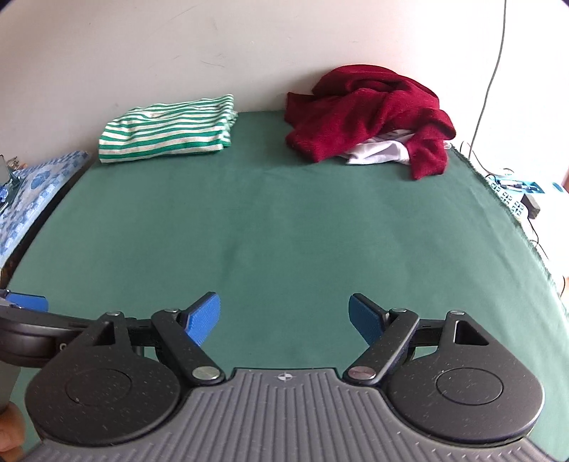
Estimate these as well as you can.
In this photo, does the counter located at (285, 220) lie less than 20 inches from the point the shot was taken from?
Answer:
Yes
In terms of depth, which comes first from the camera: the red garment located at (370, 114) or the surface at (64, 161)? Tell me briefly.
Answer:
The red garment located at (370, 114) is closer to the camera.
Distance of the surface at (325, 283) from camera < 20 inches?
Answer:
Yes
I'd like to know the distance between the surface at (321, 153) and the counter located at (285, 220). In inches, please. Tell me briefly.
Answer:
Approximately 5.6 inches.
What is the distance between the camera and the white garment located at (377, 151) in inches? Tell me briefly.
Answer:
It's 13.3 inches away.
